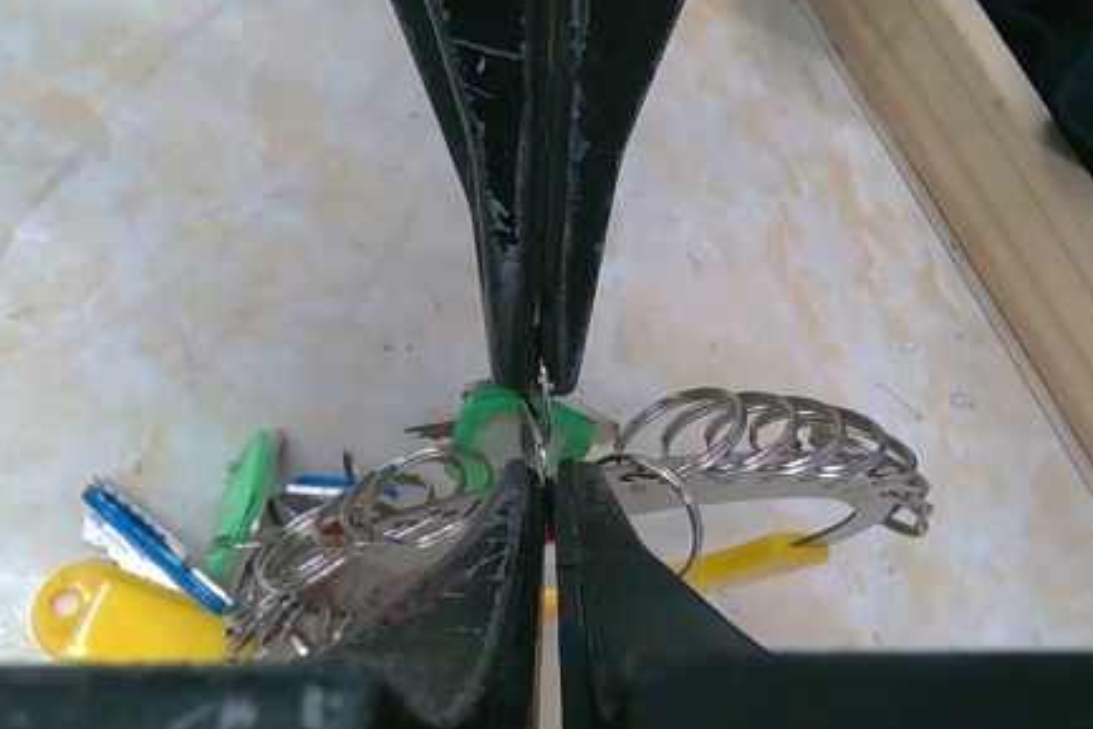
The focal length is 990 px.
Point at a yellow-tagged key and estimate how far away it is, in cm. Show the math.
Location: (94, 614)
Endpoints: (34, 611), (208, 611)
Span in pixels = 208 − 34 = 174 px
Actual span ≈ 3.7 cm
Distance = focal length × actual span / span in pixels = 990 × 3.7 / 174 = 21.1 cm
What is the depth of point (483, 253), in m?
0.131
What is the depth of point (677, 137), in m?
0.329
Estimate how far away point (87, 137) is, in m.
0.259
